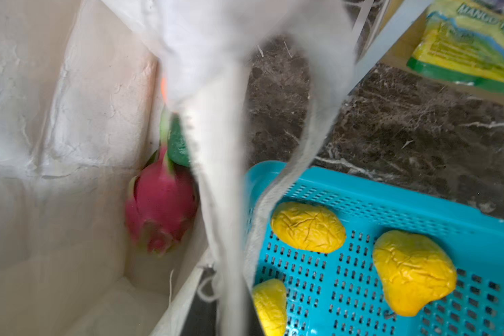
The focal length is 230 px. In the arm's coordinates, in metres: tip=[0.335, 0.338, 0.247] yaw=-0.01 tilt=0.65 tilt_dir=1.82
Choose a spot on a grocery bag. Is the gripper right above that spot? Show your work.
Grocery bag: pixel (3, 88)
Where the gripper would land: (219, 277)
Gap right in the picture: about -0.170 m
Gap up in the picture: about 0.105 m
Picture right, in the arm's axes = (cos(yaw), sin(yaw)) = (cos(-0.01), sin(-0.01)) = (1.000, -0.010)
Picture up, in the arm's axes = (-sin(yaw), cos(yaw)) = (0.010, 1.000)
Move = gap right * picture right + gap up * picture up = -0.170 * (1.000, -0.010) + 0.105 * (0.010, 1.000) = (-0.169, 0.107) m
Goal = tip + move = (0.335, 0.338) + (-0.169, 0.107) = (0.166, 0.445) m
Length of the move = sqrt((-0.169)^2 + 0.107^2) = 0.200 m
Lined up (within 0.02 m)? 0.200 >= 0.02, so no
